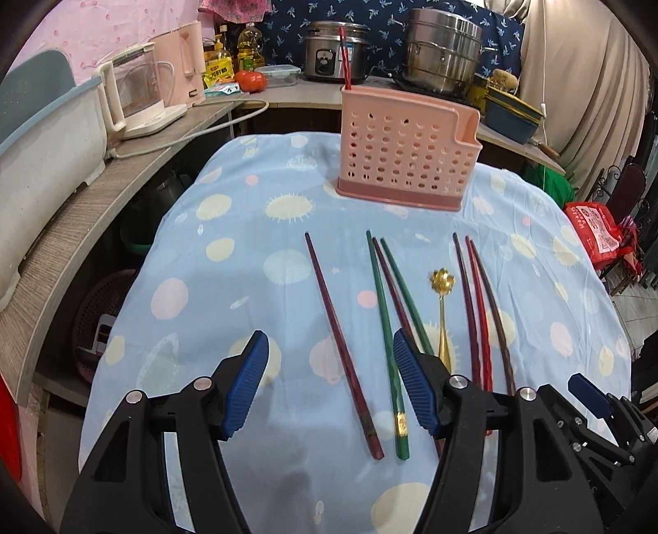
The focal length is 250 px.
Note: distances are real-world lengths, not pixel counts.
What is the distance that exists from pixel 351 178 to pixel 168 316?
274 millimetres

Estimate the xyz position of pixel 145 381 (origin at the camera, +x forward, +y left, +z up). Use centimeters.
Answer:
(16.3, 16.3, -10.2)

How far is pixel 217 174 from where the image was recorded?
0.356 metres

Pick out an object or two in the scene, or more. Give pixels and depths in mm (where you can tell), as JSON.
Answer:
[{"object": "gold spoon", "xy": [442, 312], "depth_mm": 229}, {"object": "pink perforated utensil holder", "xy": [405, 154], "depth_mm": 279}, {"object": "grey side shelf", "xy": [82, 214]}, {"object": "rice cooker", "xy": [333, 51], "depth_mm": 642}]

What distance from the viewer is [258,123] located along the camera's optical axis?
715 mm

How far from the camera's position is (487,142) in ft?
2.086

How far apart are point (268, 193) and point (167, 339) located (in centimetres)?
23.1

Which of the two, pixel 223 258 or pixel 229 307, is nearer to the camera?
pixel 229 307

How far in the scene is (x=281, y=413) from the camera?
0.167 m

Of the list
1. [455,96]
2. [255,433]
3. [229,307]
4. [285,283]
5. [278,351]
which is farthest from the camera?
[455,96]

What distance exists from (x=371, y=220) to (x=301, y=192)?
10.7cm

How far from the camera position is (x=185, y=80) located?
0.426 metres

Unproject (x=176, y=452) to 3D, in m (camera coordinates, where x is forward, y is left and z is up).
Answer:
(0.129, 0.120, -0.145)

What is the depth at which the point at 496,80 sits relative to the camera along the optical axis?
2.067 ft

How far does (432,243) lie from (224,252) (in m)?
0.241

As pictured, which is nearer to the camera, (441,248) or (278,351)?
(278,351)

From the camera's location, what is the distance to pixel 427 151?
0.270m

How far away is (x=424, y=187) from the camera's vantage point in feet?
1.018
